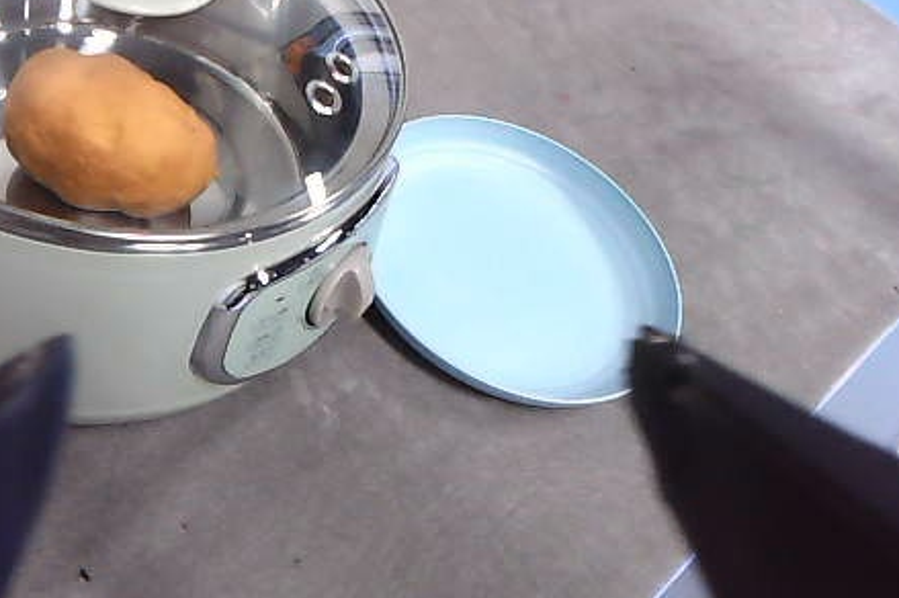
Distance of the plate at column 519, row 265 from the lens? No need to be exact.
The plate at column 519, row 265 sits about 53 centimetres away.
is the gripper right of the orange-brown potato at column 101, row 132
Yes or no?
yes
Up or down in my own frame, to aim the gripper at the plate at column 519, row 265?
Move down.
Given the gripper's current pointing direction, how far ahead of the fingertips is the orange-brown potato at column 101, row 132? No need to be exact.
It's 24 centimetres.
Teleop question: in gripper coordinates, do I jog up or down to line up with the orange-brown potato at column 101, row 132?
Move the gripper down.
